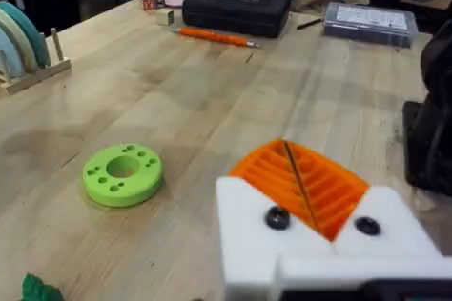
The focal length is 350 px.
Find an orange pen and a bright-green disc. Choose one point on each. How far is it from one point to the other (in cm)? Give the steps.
Orange pen: at (198, 33), depth ≈ 76.8 cm
Bright-green disc: at (122, 170), depth ≈ 41.0 cm
Offset in the image plane ≈ 27.8 cm
Depth offset = 76.8 - 41.0 = 35.8 cm
Straight-line distance = √(offset in the image plane² + depth offset²) = √(27.8² + 35.8²) = 45.3 cm
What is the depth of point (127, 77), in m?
0.611
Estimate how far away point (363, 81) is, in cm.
62.1
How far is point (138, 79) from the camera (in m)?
0.605
